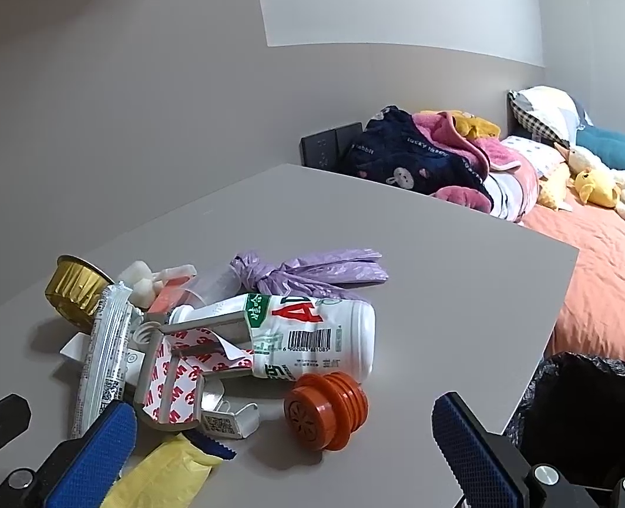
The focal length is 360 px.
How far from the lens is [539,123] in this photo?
140.8cm

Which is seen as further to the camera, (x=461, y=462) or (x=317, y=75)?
(x=317, y=75)

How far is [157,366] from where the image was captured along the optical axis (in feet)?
0.572

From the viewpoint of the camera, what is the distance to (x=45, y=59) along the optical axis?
306 mm

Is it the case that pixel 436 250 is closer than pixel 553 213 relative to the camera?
Yes

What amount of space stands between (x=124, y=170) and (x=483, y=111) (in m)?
1.327

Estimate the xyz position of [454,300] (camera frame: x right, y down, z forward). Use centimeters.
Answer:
(11.9, 3.5, 28.2)

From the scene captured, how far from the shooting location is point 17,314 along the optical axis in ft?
1.072

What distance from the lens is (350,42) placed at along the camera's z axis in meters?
0.658

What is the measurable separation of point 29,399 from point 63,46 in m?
0.407

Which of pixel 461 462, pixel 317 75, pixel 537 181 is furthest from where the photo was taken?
pixel 537 181

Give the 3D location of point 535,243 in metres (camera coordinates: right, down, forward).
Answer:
(0.247, -0.019, 0.347)

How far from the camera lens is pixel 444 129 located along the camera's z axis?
63.0 cm

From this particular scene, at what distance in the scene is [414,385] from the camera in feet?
0.705

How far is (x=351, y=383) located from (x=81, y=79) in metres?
0.462

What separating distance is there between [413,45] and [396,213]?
25.91 inches

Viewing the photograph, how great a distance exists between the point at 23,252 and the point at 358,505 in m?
0.474

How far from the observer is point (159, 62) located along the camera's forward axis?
421mm

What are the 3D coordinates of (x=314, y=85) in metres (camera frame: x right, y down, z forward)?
(0.009, -0.320, 0.633)

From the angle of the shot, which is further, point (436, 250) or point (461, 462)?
point (436, 250)

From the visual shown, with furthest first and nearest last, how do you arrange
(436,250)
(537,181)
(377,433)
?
(537,181) → (436,250) → (377,433)

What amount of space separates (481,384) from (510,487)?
0.165m

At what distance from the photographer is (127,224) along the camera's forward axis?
0.470 meters
